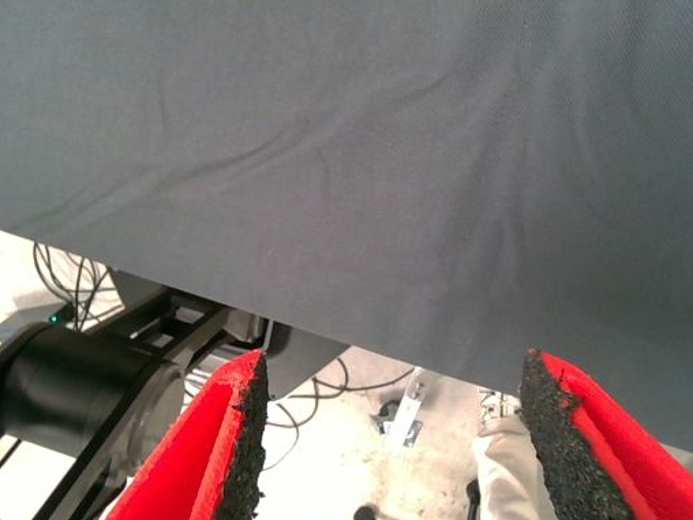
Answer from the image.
- Compute the norm of the vector from the surface at [570, 201] to the surface at [596, 261].
- about 30 millimetres
- Compute the norm of the vector from the surface at [607, 515] to the surface at [157, 416].
- about 579 millimetres
- Compute the norm of the vector from the surface at [57, 221] to the surface at [441, 486].
- about 1604 millimetres
- I'm trying to figure out if the surface at [157, 416] or the surface at [570, 201] is closer to the camera. Which?
- the surface at [570, 201]
- What's the depth to the surface at [607, 515]?
- about 67 millimetres
- The surface at [596, 261] — depth?
- about 222 millimetres
- The surface at [57, 221] is less than 400 millimetres from camera, true?
- yes
- Work out whether the surface at [441, 486] or the surface at [542, 359] is the more distant one.
- the surface at [441, 486]
